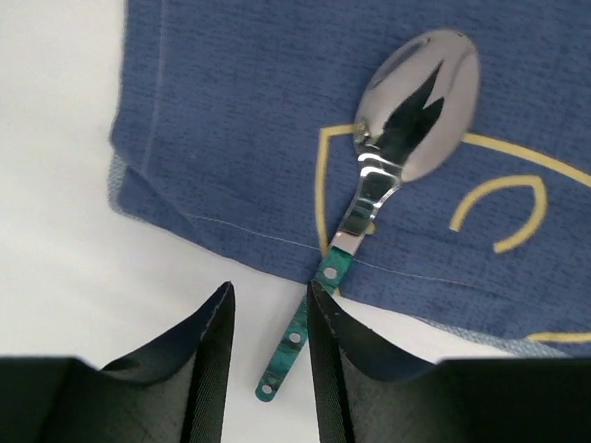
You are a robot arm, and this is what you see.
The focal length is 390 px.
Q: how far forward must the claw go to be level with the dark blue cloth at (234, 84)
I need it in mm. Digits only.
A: 91
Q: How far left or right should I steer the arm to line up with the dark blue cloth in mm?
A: left by 16
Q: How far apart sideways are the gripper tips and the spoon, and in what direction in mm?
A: right by 55
